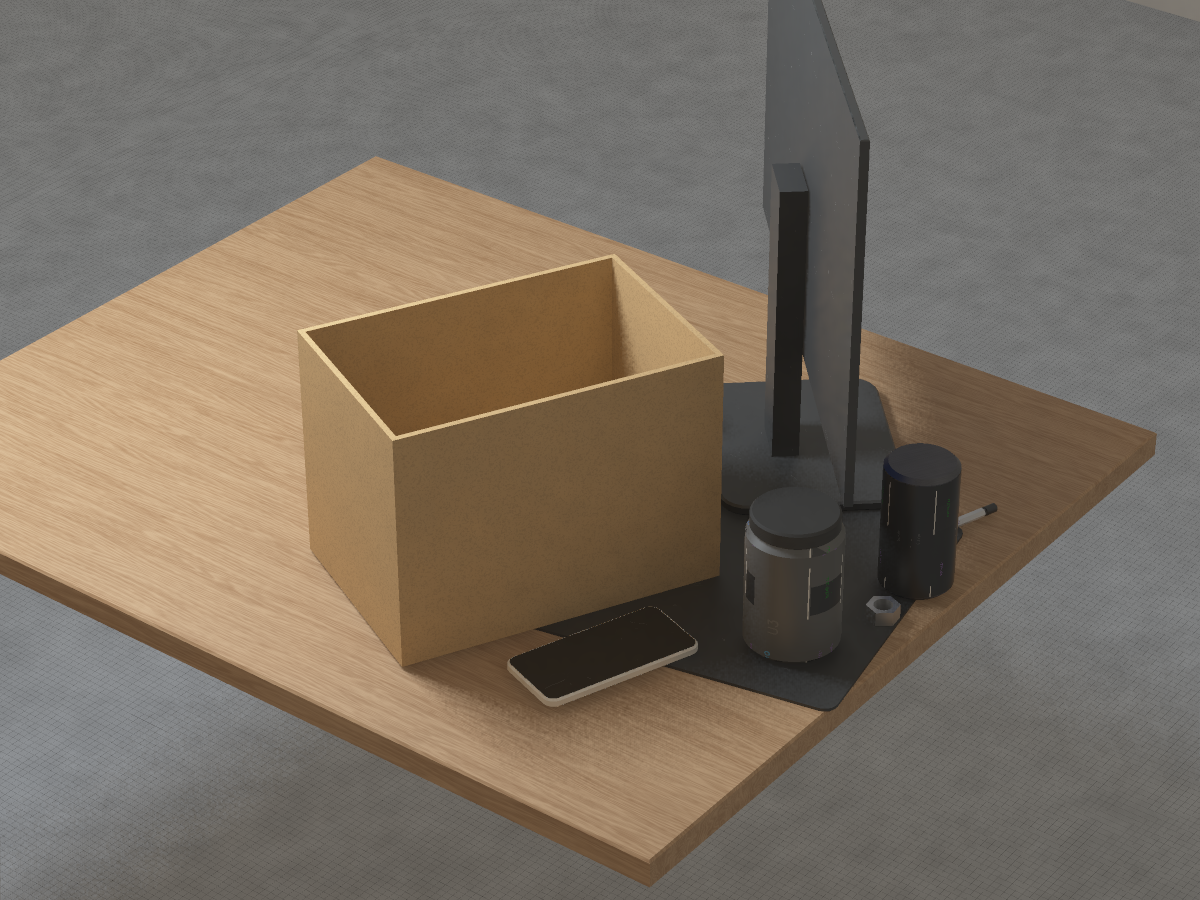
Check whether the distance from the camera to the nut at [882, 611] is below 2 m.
no
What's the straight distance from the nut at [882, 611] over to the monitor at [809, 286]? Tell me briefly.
0.31 m or so.
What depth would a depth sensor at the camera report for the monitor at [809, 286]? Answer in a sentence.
I'd say 2.80 m.
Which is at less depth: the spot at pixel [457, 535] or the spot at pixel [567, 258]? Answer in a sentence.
The spot at pixel [457, 535] sits closer.
